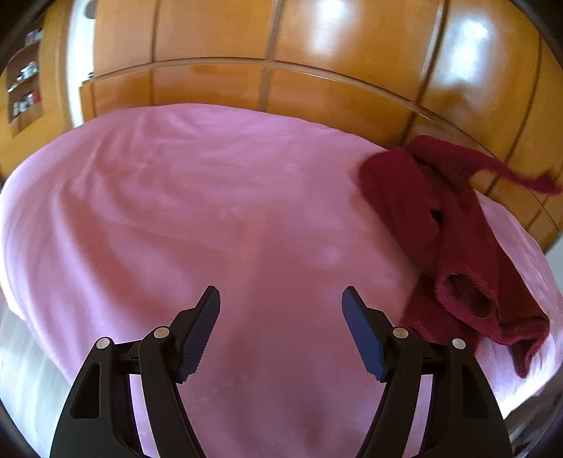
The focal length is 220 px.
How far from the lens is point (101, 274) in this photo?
0.14 meters

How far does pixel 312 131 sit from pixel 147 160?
313 millimetres

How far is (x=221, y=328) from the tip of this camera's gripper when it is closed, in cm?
5.1

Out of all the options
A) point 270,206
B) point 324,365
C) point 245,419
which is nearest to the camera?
point 245,419

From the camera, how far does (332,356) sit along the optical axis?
0.13 metres

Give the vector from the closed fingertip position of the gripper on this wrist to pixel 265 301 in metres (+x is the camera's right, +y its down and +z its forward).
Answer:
(-0.012, 0.013, 0.025)

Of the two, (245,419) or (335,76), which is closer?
(245,419)

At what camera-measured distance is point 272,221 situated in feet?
0.70

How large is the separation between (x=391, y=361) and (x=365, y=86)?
1.789ft

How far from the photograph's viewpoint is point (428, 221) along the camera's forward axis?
0.18 m

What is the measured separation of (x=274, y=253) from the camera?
0.19 m

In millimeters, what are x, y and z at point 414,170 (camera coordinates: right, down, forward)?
(190, -95, 260)

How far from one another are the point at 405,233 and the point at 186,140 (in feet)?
1.15

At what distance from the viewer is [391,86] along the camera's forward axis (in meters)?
0.38

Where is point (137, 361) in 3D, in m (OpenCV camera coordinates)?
(-0.054, 0.047, 0.057)

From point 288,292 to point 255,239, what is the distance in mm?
60

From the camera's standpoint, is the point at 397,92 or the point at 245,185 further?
the point at 397,92

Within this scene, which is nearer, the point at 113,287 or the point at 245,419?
the point at 245,419

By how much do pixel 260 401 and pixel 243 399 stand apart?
1.0 centimetres

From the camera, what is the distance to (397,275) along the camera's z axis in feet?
0.62

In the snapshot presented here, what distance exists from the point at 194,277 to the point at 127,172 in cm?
20.8

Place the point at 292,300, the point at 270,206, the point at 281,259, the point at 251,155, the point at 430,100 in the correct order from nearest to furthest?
the point at 292,300 → the point at 281,259 → the point at 270,206 → the point at 251,155 → the point at 430,100

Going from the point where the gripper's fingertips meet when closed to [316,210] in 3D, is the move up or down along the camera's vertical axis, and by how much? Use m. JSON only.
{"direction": "up", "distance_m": 0.064}

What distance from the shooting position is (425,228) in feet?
0.59

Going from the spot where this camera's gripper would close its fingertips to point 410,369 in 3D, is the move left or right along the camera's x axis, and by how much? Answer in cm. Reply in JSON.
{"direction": "right", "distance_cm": 4.2}

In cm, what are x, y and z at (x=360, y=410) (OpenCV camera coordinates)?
(5.3, 11.9, 10.5)

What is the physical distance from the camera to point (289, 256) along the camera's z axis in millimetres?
187
